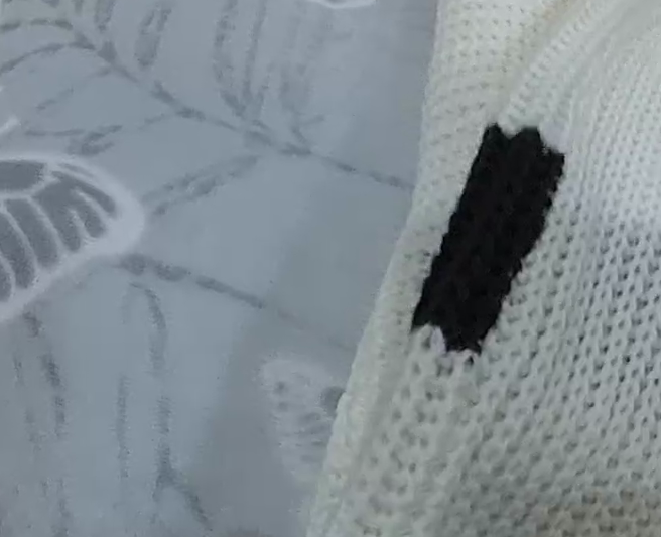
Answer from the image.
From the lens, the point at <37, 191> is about 16.9 centimetres away.
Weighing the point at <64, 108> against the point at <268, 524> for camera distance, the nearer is the point at <268, 524>.
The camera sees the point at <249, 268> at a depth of 16.1 centimetres.
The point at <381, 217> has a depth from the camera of 16.7 centimetres.
